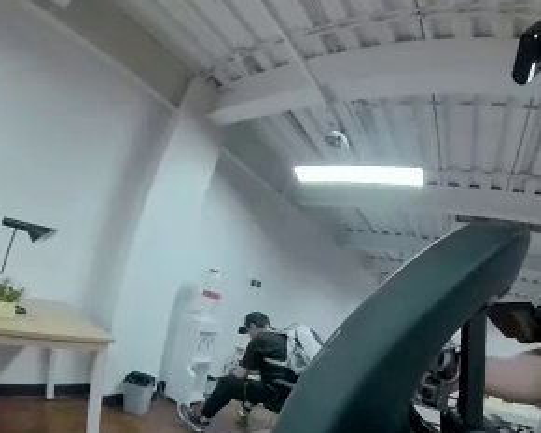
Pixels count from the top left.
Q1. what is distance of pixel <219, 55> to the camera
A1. 2.32 metres

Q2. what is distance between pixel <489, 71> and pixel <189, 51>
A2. 2.17 metres

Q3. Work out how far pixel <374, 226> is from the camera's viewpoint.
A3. 4.71 metres

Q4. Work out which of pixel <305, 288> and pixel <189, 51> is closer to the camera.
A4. pixel <189, 51>

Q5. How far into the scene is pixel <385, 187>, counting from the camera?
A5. 3.34 metres

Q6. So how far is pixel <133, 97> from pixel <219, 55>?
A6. 0.76 metres

